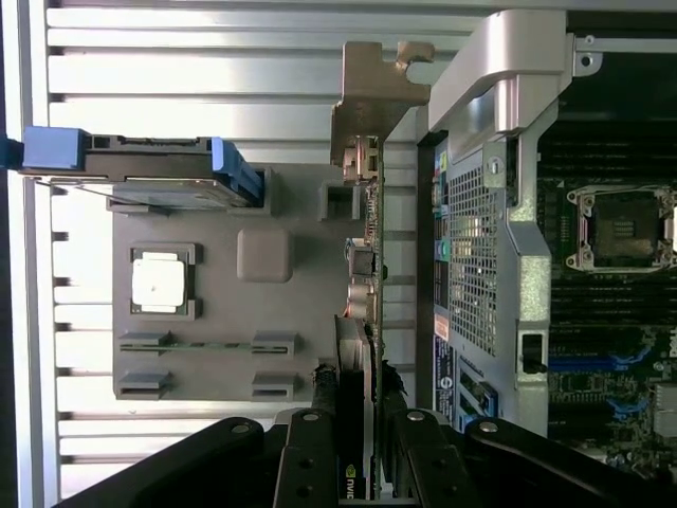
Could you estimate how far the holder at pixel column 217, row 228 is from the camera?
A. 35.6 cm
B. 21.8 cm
A. 35.6 cm
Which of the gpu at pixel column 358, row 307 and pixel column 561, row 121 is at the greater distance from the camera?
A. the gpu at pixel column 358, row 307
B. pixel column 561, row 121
B. pixel column 561, row 121
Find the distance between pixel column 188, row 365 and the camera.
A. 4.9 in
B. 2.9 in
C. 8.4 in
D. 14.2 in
D. 14.2 in
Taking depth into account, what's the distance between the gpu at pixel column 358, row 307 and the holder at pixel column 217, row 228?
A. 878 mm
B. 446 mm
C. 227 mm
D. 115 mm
C. 227 mm
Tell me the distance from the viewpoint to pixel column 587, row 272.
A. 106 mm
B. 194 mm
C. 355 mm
C. 355 mm
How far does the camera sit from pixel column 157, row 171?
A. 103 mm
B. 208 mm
B. 208 mm
